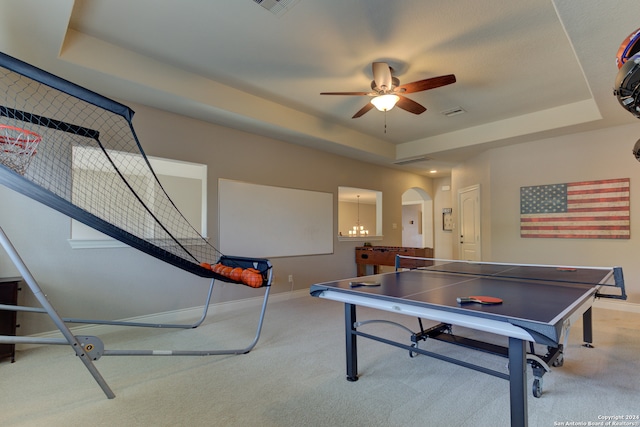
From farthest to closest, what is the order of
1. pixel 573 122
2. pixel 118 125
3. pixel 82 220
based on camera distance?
pixel 573 122, pixel 118 125, pixel 82 220

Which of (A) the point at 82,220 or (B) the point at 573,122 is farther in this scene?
(B) the point at 573,122

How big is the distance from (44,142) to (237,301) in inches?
109

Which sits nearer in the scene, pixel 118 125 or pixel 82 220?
pixel 82 220

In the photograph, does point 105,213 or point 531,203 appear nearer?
point 105,213

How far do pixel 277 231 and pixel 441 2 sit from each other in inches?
138

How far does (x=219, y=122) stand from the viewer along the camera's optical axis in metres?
4.13

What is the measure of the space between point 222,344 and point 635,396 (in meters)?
3.09

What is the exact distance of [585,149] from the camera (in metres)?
4.56

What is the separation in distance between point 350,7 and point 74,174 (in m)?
3.13

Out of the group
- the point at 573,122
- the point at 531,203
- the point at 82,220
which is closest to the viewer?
the point at 82,220

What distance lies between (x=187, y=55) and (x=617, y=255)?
589 cm

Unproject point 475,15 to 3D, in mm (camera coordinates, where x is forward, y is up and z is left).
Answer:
(2494, 1567, -1231)

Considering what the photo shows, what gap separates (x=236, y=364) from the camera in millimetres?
2527

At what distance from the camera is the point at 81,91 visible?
6.40ft

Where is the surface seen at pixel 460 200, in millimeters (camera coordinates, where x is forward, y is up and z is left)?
(6586, 272, -2937)

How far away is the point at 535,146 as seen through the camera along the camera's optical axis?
197 inches

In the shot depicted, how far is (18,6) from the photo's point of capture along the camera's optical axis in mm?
2129

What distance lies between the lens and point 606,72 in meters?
2.86

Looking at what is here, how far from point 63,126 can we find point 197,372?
2.13m

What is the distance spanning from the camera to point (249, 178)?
4570 mm

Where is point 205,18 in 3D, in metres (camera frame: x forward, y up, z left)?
(2.53, 1.56, 0.92)

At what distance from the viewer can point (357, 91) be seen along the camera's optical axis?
3.83m
